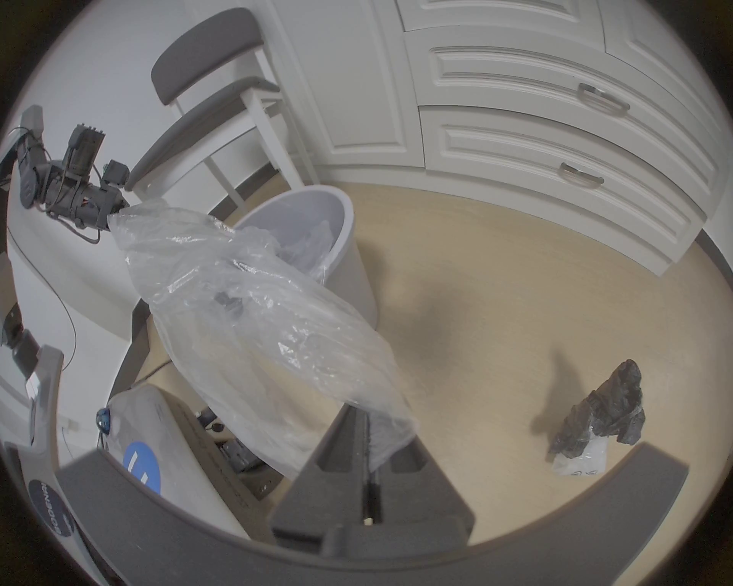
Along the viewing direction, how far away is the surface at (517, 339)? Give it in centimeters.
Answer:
29.5 centimeters.
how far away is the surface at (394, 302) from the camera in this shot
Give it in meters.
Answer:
0.400 meters.
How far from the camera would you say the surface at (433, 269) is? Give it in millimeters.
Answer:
418 millimeters.
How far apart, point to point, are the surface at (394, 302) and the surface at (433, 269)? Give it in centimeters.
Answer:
11.5 centimeters.
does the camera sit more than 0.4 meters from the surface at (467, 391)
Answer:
No.
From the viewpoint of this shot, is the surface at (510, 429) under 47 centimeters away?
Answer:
Yes.
